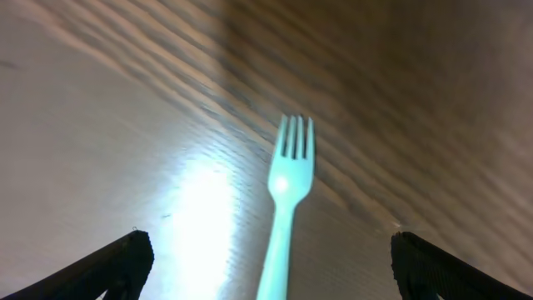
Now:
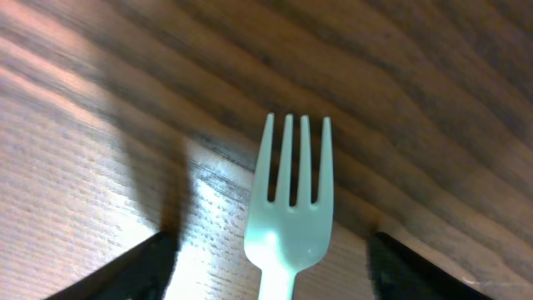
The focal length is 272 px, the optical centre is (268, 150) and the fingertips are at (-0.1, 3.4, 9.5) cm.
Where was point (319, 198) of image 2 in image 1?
[306, 156]
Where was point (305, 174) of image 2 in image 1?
[299, 144]
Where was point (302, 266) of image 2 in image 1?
[298, 198]
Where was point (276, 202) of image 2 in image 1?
[284, 157]
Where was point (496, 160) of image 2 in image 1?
[393, 142]
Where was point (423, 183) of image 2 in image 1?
[361, 157]
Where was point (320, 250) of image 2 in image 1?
[307, 186]
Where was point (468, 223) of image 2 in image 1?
[389, 182]
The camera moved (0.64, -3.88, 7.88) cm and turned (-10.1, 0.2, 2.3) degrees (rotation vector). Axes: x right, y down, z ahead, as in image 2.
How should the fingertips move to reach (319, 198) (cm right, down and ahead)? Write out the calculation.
Match in image 1: (306, 156)
Lens distortion: small
Corrected for the turn = (306, 156) rotated by (10.1, -0.2, -2.3) degrees = (305, 106)
Disparity in y = 106 - 198 = -92 px
Pixels from centre = 106 - 150 = -44 px
Depth = (focal length × move down - pixels from centre × move ahead) / disparity = (272 × (-3.88) - (-44) × 7.88) / (-92) = (-1055.36 - (-346.72)) / (-92) = -708.64 / (-92) = 7.7 cm
Right of the camera = (x - centre x) × depth / focal length = (319 - 268) × 7.7 / 272 = 1.4 cm
Down from the camera = (y - centre y) × depth / focal length = (198 - 150) × 7.7 / 272 = 1.4 cm
From the fingertips = (right, down, depth) - fingertips = (1.4, 1.4, 7.7) - (-0.1, 3.4, 9.5) = (1.5, -2.0, -1.8) cm
Between the fingers? no
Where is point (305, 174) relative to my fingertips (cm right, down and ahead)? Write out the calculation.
Match in image 1: (299, 144)
Lens distortion: small
Corrected for the turn = (299, 144) rotated by (10.1, -0.2, -2.3) degrees = (297, 94)
Disparity in y = 94 - 174 = -80 px
Pixels from centre = 94 - 150 = -56 px
Depth = (focal length × move down - pixels from centre × move ahead) / disparity = (272 × (-3.88) - (-56) × 7.88) / (-80) = (-1055.36 - (-441.28)) / (-80) = -614.08 / (-80) = 7.7 cm
Right of the camera = (x - centre x) × depth / focal length = (305 - 268) × 7.7 / 272 = 1.0 cm
Down from the camera = (y - centre y) × depth / focal length = (174 - 150) × 7.7 / 272 = 0.7 cm
From the fingertips = (right, down, depth) - fingertips = (1.0, 0.7, 7.7) - (-0.1, 3.4, 9.5) = (1.1, -2.7, -1.8) cm
Between the fingers? no
